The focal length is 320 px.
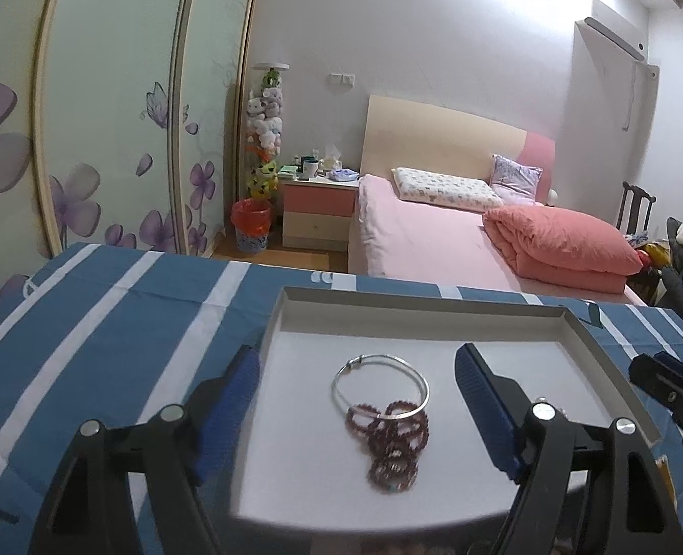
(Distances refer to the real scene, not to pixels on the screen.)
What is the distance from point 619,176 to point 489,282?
7.986ft

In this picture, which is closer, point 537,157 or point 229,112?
point 229,112

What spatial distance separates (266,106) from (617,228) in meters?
2.79

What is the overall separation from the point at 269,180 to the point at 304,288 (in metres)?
1.78

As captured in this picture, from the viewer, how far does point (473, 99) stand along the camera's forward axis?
1801 millimetres

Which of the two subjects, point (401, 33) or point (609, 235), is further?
point (401, 33)

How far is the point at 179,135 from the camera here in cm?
117.8

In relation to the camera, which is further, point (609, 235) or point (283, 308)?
point (609, 235)

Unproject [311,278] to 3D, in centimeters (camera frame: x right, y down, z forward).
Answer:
(-3.5, 0.1, 36.6)

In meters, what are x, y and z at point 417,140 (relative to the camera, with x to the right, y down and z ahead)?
(0.497, -0.915, 1.915)

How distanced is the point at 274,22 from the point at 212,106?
0.80 metres

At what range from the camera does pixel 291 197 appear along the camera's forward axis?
1857mm

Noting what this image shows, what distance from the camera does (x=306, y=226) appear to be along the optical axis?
1.95m

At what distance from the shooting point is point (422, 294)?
1.179 ft

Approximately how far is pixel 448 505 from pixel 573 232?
4.179 ft

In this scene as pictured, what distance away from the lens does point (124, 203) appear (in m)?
0.95

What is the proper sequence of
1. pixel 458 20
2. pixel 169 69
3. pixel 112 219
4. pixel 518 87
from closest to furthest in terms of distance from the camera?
pixel 112 219
pixel 169 69
pixel 458 20
pixel 518 87

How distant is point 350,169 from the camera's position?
6.850ft

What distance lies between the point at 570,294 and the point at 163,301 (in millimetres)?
1340

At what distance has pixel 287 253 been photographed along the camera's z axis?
1960mm

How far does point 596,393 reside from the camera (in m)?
0.22

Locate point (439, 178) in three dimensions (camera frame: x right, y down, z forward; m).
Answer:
(0.610, -0.626, 1.846)

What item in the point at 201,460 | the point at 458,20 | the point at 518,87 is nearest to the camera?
the point at 201,460
